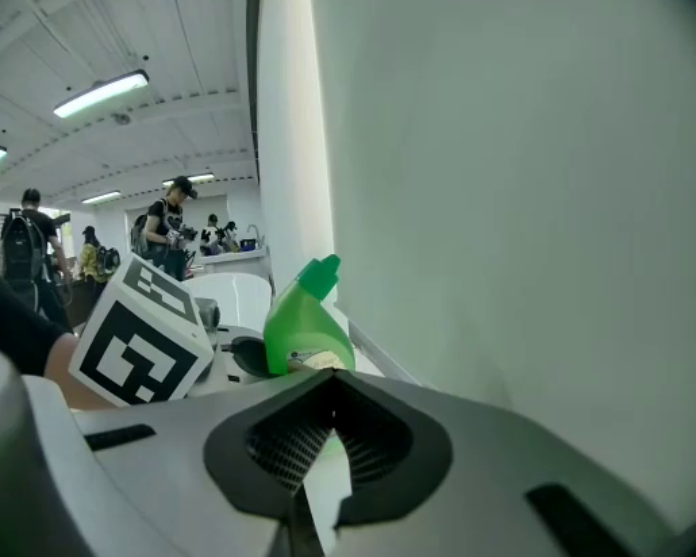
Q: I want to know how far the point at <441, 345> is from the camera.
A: 0.216 metres
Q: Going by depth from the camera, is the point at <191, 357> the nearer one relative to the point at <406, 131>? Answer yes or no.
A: Yes
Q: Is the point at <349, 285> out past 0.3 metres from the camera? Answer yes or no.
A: Yes
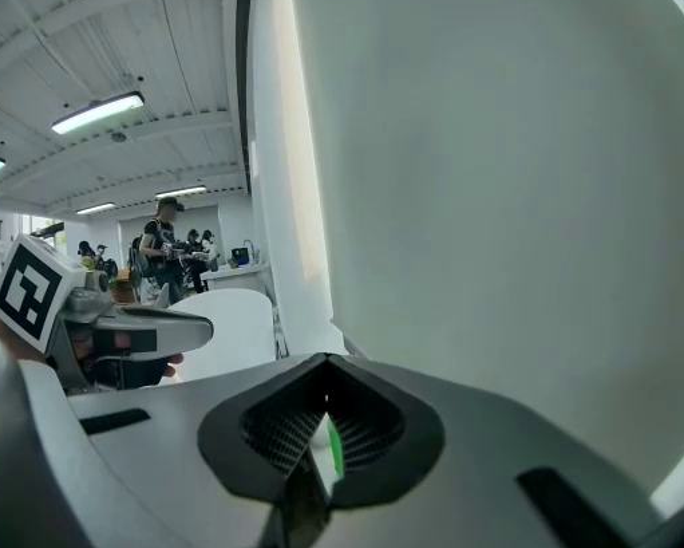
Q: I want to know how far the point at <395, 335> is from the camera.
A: 0.359 metres
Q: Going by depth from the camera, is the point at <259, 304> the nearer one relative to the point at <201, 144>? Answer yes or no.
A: Yes
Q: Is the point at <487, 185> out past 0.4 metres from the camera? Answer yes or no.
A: No
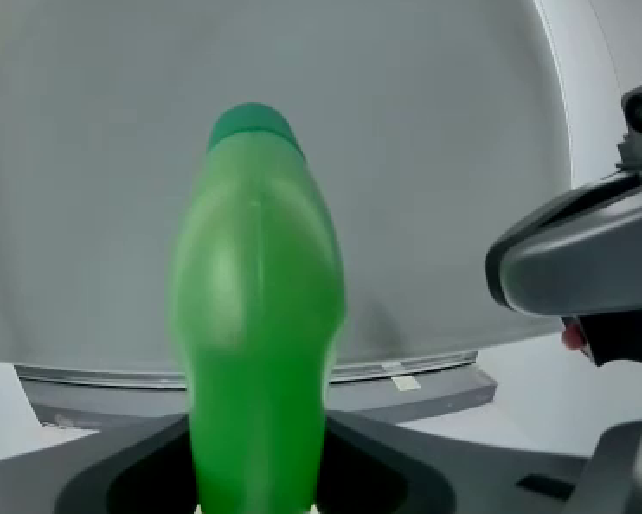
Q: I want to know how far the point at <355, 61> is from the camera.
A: 0.202 metres
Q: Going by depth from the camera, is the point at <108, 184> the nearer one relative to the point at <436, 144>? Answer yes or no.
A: Yes
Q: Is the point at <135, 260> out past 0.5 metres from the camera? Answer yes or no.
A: No
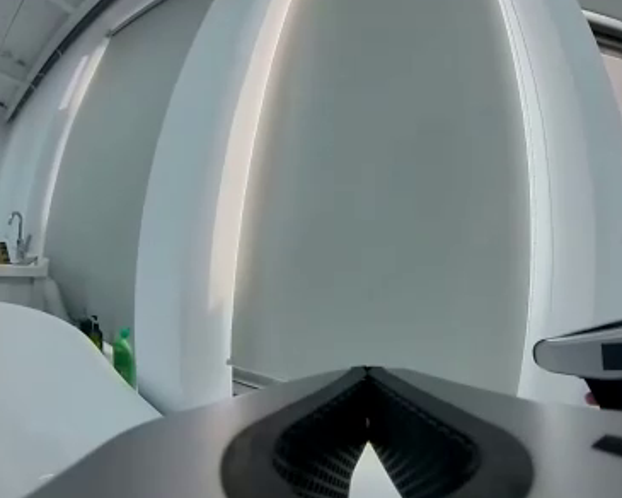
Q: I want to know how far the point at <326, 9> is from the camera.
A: 0.700 metres
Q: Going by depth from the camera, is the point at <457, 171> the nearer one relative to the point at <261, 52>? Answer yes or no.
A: Yes
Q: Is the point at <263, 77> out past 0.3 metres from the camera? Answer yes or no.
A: Yes
